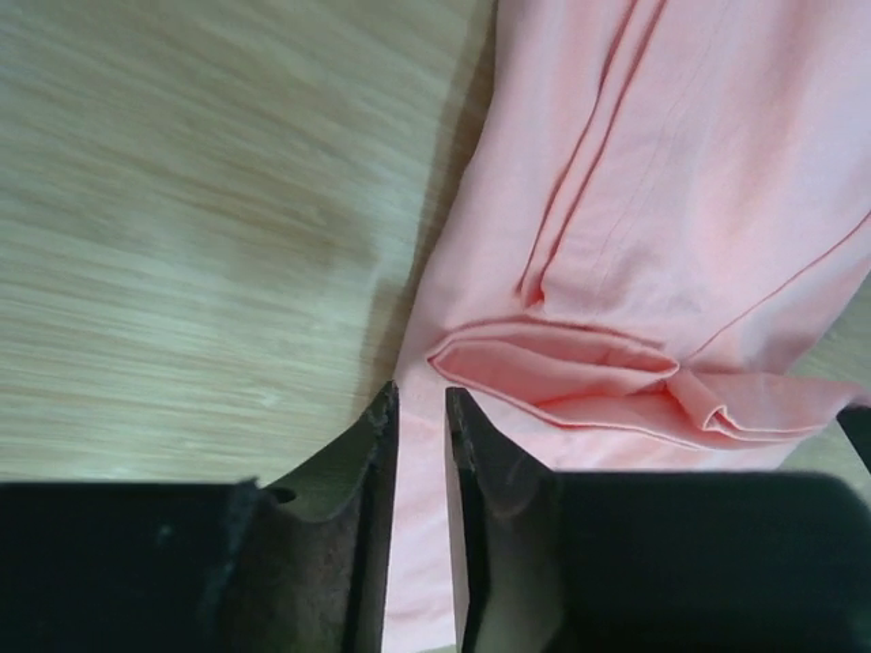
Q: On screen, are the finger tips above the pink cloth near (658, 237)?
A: no
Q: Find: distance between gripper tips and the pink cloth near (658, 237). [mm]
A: 105
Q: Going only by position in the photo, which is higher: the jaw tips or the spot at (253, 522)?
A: the jaw tips
